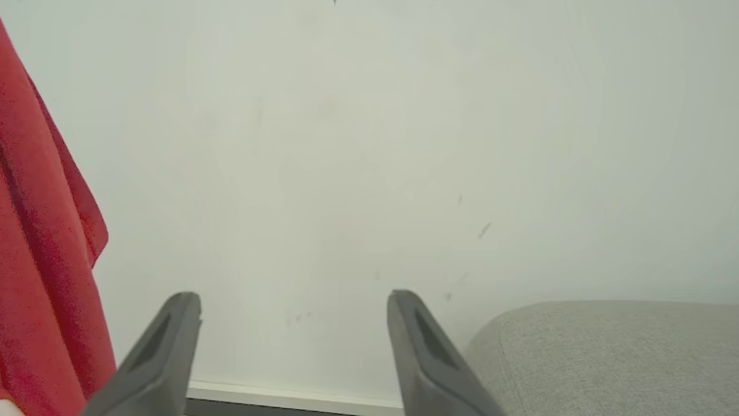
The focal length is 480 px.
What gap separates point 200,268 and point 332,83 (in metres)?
0.297

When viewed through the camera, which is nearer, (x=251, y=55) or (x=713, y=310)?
(x=713, y=310)

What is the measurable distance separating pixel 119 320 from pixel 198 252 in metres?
0.179

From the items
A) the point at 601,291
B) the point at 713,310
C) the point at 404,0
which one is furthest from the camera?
the point at 601,291

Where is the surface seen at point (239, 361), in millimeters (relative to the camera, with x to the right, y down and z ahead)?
(-195, 228, 662)

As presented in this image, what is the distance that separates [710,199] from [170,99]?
2.031 ft

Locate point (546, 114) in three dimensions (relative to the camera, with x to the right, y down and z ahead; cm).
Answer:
(18.4, -9.5, 54.3)

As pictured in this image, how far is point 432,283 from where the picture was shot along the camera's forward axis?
23.89 inches

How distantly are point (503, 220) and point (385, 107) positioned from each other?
0.624 feet

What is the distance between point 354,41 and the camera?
530 millimetres

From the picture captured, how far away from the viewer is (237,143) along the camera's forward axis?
0.568m

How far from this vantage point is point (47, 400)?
0.649 ft

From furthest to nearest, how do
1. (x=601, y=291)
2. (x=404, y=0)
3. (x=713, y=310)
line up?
1. (x=601, y=291)
2. (x=404, y=0)
3. (x=713, y=310)

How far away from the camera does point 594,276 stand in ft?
1.946

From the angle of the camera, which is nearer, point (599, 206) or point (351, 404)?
point (599, 206)

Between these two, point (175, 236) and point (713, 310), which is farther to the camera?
point (175, 236)

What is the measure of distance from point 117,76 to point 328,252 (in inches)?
12.91

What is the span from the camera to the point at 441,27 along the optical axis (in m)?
0.523

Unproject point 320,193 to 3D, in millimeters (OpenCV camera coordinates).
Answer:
(-60, -16, 581)

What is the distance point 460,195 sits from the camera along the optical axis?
1.882 feet

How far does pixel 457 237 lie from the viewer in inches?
23.17

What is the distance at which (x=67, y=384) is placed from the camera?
0.203m

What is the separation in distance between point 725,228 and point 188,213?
63.6 centimetres
